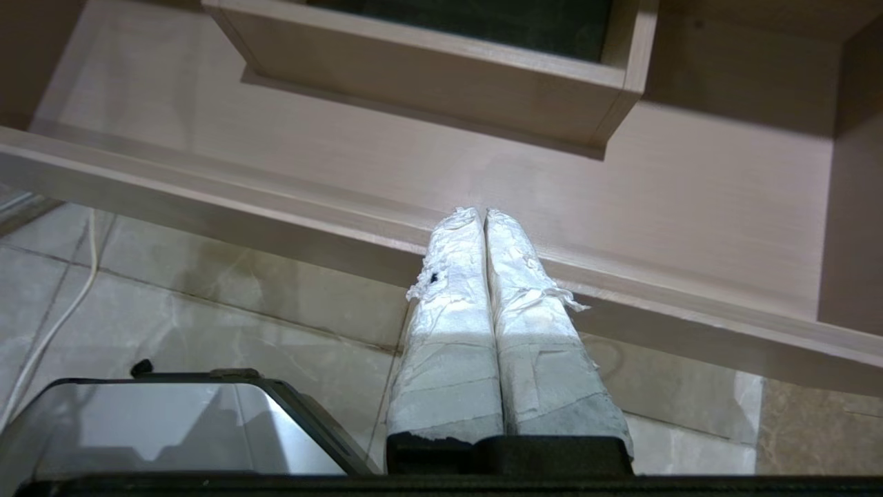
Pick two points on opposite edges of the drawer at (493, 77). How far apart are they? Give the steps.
Actual size ≈ 40.8 cm
Opposite edges: (269, 77), (646, 77)
Apparent size = 646 − 269 = 377 px
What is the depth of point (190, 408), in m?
0.475
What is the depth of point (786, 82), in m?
0.514
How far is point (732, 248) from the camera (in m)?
0.481
